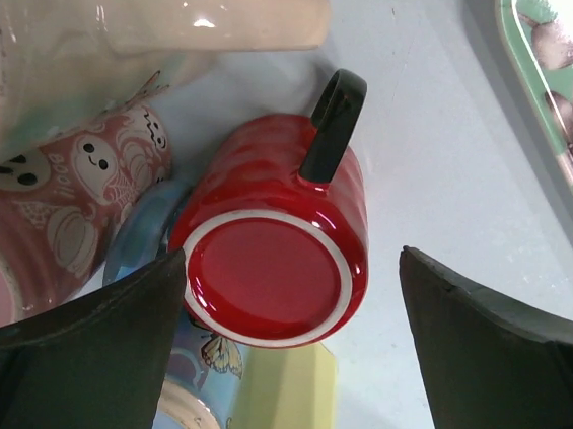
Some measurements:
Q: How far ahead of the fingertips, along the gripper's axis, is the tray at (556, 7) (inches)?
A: Roughly 3.8 in.
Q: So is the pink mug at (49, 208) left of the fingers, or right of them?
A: Left.
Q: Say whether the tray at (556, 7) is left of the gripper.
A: No.
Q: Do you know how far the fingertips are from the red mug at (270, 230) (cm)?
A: Roughly 1.3 cm.
